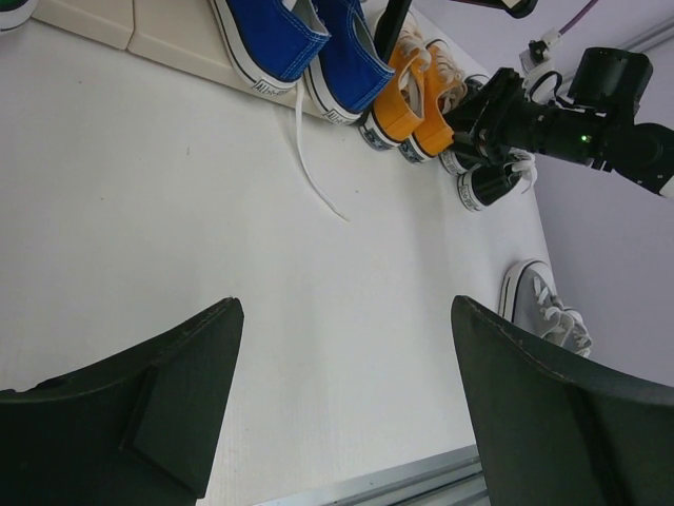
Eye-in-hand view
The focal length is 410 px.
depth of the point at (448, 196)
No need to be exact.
24 in
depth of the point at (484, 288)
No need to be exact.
24 in
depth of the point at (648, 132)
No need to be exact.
16 in
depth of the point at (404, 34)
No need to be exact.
21 in
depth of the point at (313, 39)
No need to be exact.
13 in
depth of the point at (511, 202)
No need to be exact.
30 in
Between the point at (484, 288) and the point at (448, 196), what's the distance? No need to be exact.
6 in
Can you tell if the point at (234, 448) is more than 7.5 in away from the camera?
yes
